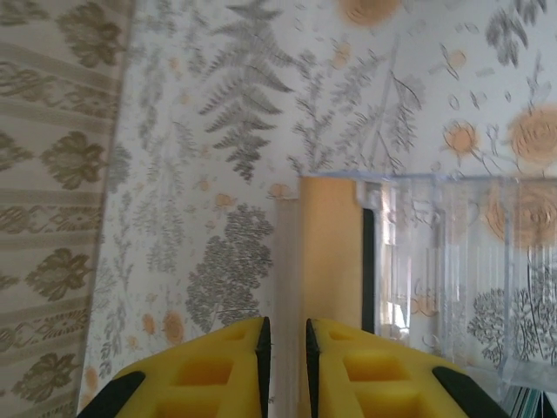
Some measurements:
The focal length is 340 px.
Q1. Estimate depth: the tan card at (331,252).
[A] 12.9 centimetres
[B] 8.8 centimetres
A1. A

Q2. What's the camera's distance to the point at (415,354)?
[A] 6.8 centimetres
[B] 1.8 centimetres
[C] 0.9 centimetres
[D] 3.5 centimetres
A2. A

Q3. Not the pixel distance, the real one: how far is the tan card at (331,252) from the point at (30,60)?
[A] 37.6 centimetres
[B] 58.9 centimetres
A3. A

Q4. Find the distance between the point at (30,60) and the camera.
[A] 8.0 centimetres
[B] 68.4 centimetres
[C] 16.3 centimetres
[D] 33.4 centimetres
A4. D

